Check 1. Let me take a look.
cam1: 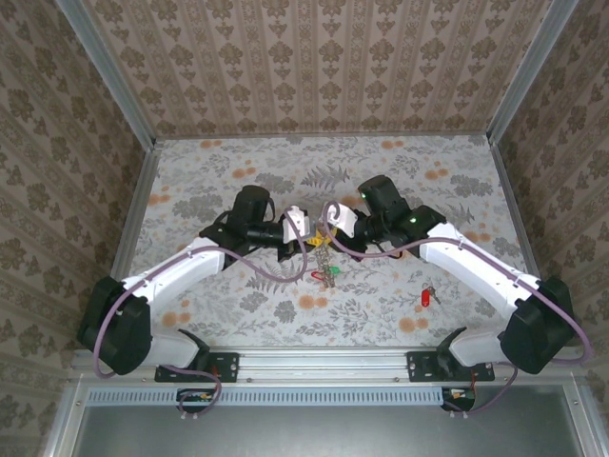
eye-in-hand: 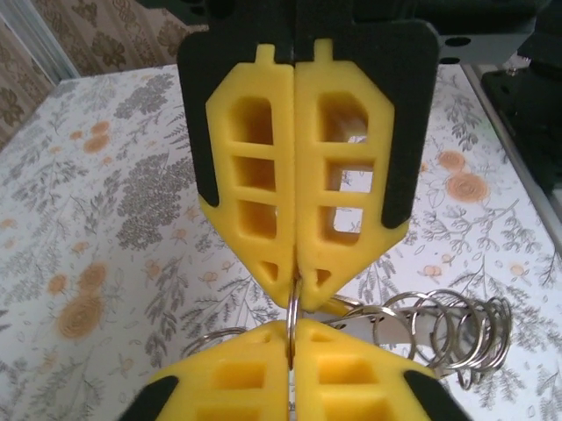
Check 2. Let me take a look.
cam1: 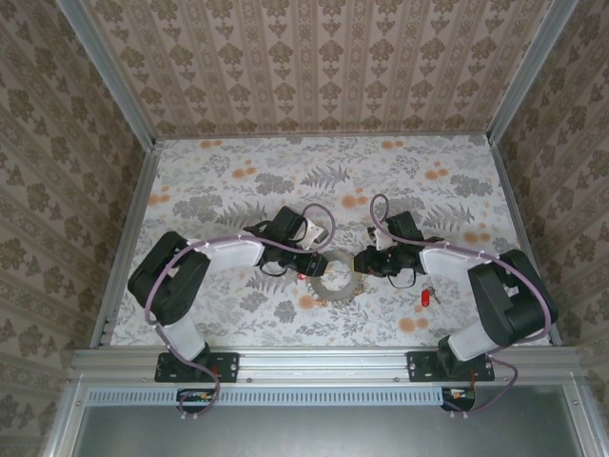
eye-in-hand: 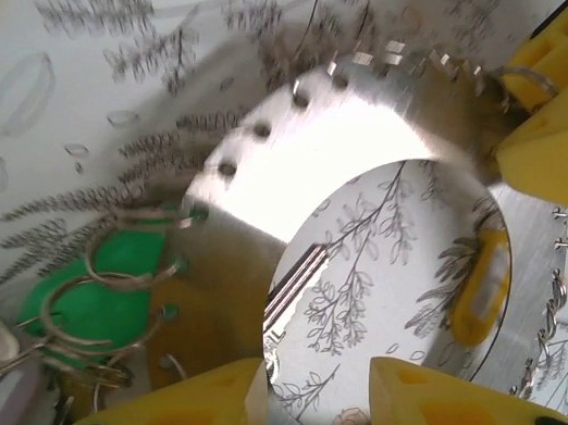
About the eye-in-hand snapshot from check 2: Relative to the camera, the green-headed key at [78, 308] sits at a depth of 10.0 cm.
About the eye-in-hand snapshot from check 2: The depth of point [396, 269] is 14.3 cm.
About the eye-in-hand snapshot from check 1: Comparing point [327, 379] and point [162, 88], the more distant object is point [162, 88].
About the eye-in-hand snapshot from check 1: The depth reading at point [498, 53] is 9.7 cm.
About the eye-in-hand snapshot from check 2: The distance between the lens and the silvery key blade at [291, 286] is 12.5 cm.
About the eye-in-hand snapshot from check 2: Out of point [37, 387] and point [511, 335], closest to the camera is point [37, 387].
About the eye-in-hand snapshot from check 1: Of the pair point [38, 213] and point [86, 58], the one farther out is point [86, 58].
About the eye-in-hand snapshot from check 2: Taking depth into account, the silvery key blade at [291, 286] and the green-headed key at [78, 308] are 5.5 cm apart.
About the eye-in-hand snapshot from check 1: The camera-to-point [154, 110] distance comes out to 54.0 cm.
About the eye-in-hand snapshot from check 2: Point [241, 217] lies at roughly 10.2 cm from the camera.
